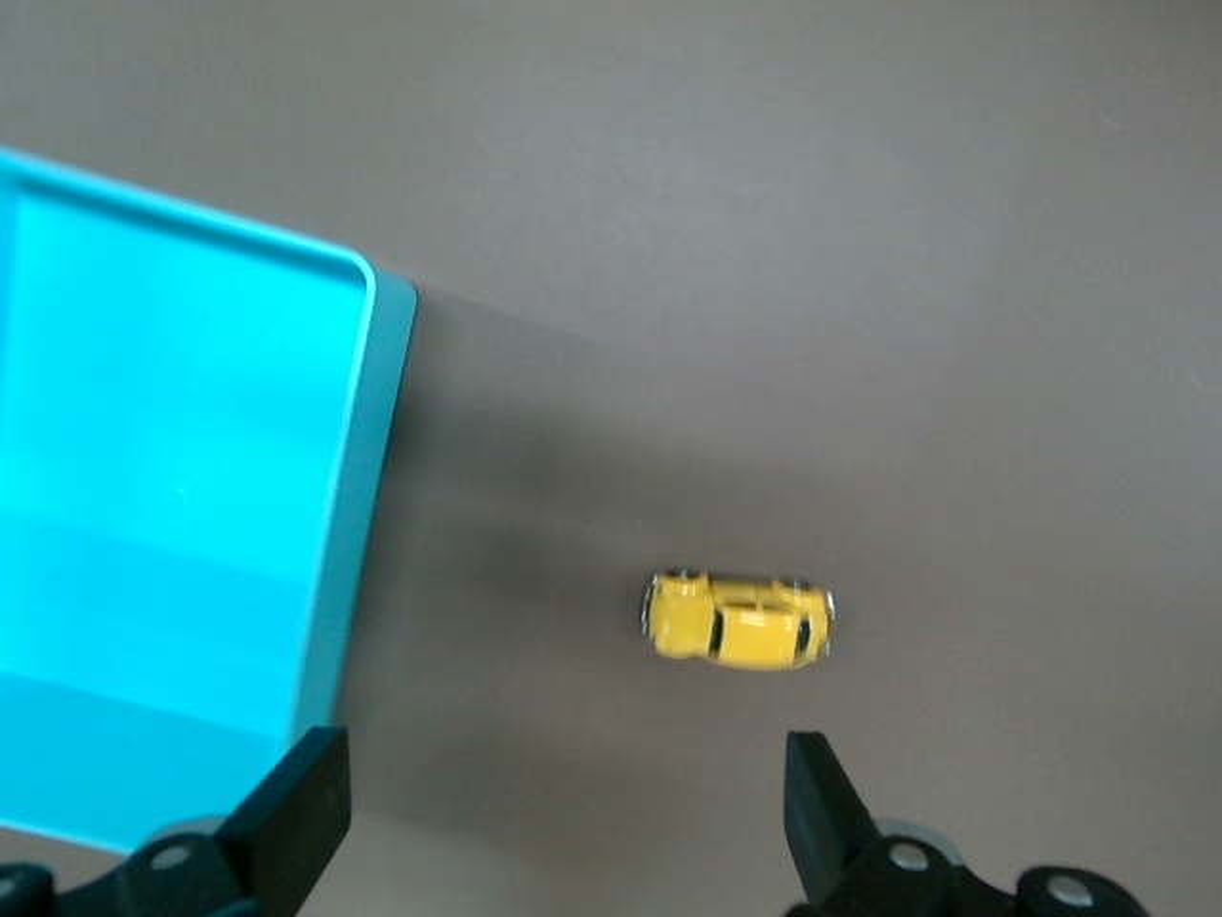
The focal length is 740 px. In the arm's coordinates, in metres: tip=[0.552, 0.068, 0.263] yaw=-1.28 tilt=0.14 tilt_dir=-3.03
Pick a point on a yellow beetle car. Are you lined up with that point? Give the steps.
Yellow beetle car: at (736, 621)
Where the gripper would land: (611, 465)
Gap right in the image: about 0.069 m
Gap up in the image: about -0.082 m
Image right, in the arm's axes = (cos(yaw), sin(yaw)) = (cos(-1.28), sin(-1.28)) = (0.287, -0.958)
Image up, in the arm's axes = (-sin(yaw), cos(yaw)) = (0.958, 0.287)
Move = gap right * image right + gap up * image up = 0.069 * (0.287, -0.958) + (-0.082) * (0.958, 0.287) = (-0.059, -0.090) m
New position = tip + move = (0.552, 0.068) + (-0.059, -0.090) = (0.493, -0.022) m
Distance to move = sqrt((-0.059)^2 + (-0.090)^2) = 0.108 m
Lined up (within 0.02 m)? 0.108 >= 0.02, so no
